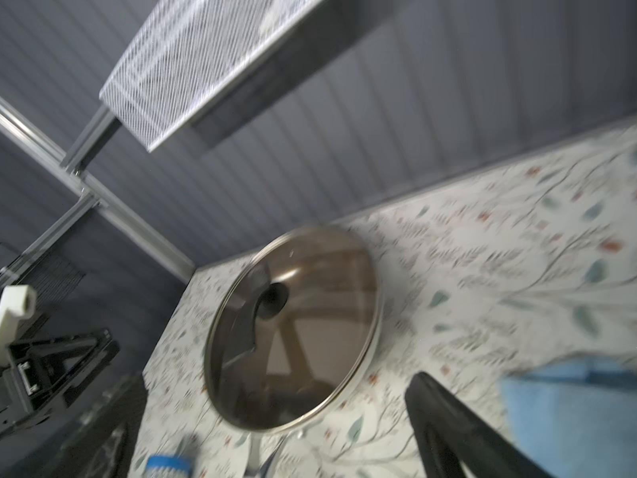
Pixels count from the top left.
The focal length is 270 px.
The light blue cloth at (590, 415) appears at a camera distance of 199 millimetres.
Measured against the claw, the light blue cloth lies right.
